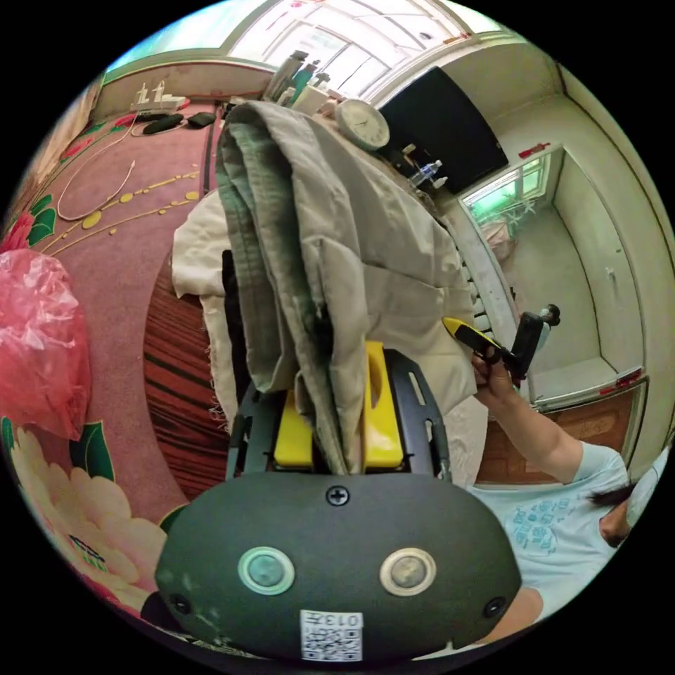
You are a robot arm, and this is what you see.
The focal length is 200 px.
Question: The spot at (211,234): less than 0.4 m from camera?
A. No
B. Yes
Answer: B. Yes

